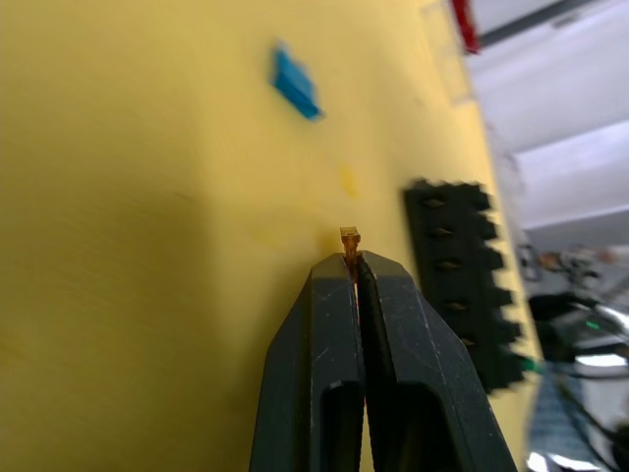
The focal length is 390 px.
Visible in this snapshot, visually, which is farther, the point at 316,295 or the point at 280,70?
the point at 280,70

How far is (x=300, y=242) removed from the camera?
0.345 feet

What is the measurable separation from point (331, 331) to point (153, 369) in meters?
0.03

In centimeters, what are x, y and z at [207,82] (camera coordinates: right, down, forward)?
(-2.6, -3.5, 9.3)

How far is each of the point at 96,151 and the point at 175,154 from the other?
1.6 centimetres

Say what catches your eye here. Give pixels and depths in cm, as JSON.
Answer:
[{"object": "orange fuse", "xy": [349, 240], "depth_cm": 9.5}]

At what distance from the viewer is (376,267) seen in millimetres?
81

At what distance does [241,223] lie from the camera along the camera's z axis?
90 mm

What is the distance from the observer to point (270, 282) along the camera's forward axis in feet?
0.30

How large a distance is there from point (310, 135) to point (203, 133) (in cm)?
4.4

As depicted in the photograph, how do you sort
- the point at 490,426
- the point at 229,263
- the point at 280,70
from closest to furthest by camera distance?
the point at 490,426, the point at 229,263, the point at 280,70

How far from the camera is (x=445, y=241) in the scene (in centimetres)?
17.5

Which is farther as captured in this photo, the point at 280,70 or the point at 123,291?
the point at 280,70

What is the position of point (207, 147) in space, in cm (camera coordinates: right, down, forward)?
(-2.4, -1.9, 8.8)

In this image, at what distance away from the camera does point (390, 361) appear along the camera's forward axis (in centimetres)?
6.0

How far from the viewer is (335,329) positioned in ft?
0.21

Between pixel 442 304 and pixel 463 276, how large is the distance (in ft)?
0.05

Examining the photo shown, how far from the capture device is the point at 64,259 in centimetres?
6.1
